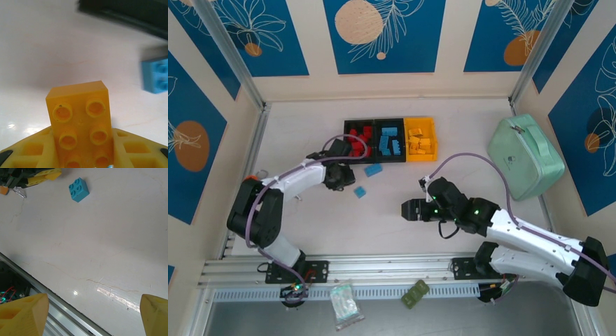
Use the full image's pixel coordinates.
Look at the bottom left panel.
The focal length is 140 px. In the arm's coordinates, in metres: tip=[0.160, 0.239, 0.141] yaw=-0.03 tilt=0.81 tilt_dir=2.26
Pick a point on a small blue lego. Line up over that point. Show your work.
Small blue lego: pixel (78, 189)
Going straight down, the gripper lands at: (145, 283)
Gap right in the image ≈ -0.108 m
Gap up in the image ≈ 0.166 m
Image right, in the arm's axes = (cos(yaw), sin(yaw)) = (cos(-0.03), sin(-0.03)) = (1.000, -0.030)
Image up, in the arm's axes = (-sin(yaw), cos(yaw)) = (0.030, 1.000)
Move = gap right · image right + gap up · image up = -0.108 · (1.000, -0.030) + 0.166 · (0.030, 1.000) = (-0.103, 0.169) m
New position = tip + move = (0.160, 0.239) + (-0.103, 0.169) = (0.057, 0.408) m
Distance to move = √((-0.103)² + 0.169²) = 0.198 m
Lined up already (within 0.02 m)? 0.198 ≥ 0.02, so no
